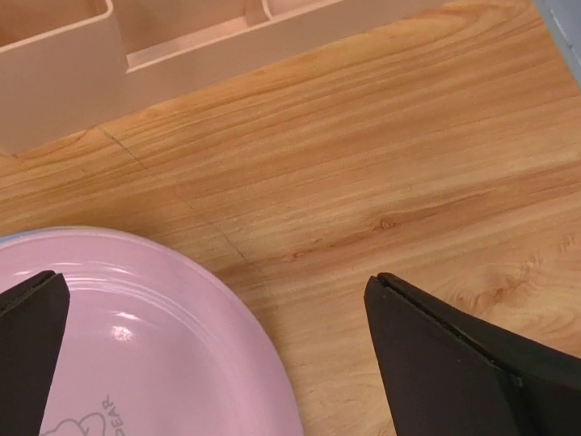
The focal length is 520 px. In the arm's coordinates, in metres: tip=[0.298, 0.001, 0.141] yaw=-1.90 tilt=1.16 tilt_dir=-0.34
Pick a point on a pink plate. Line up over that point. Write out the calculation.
Pink plate: at (190, 352)
Where the gripper would land: (212, 325)
Error right in the picture ≈ -0.011 m
Error up in the picture ≈ -0.012 m
Picture right, in the arm's axes = (cos(yaw), sin(yaw)) = (cos(-1.90), sin(-1.90)) = (-0.323, -0.946)
Picture up, in the arm's axes = (-sin(yaw), cos(yaw)) = (0.946, -0.323)
Move = error right × picture right + error up × picture up = -0.011 × (-0.323, -0.946) + (-0.012) × (0.946, -0.323) = (-0.008, 0.014) m
Goal = tip + move = (0.298, 0.001) + (-0.008, 0.014) = (0.290, 0.015) m
Distance to move = √((-0.008)² + 0.014²) = 0.016 m
Lined up to begin with (within 0.02 m)? 0.016 < 0.02, so yes
